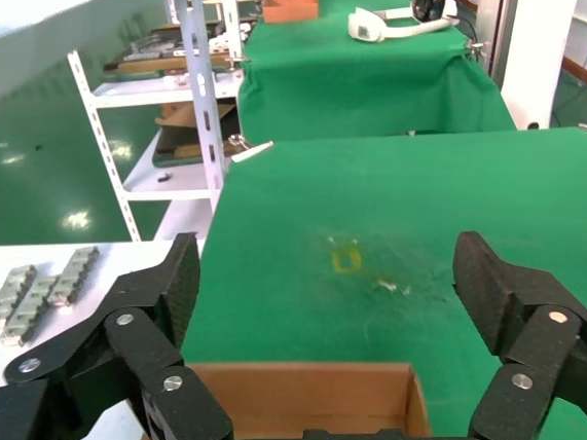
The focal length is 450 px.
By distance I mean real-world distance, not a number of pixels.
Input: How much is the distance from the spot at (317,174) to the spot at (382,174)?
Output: That's roughly 0.078 metres.
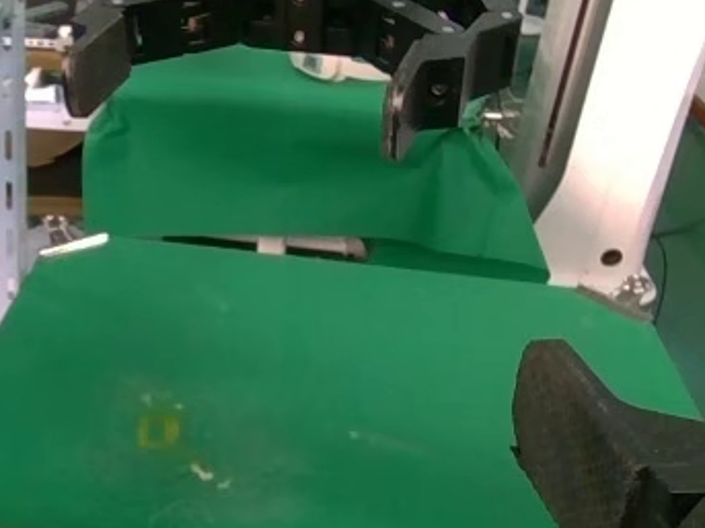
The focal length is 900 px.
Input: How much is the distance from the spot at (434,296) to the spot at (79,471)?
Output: That's roughly 0.403 metres.
